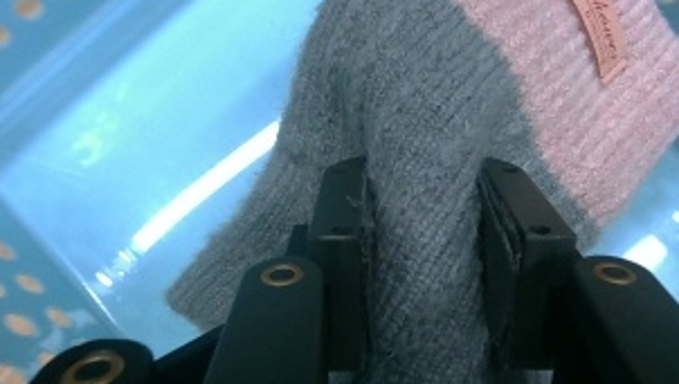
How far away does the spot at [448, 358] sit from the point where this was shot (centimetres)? 9.1 cm
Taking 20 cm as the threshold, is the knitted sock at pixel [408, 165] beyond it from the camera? no
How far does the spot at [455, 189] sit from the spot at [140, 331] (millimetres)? 139 mm
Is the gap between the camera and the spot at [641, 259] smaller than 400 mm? yes
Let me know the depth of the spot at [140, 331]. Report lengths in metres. 0.183 m
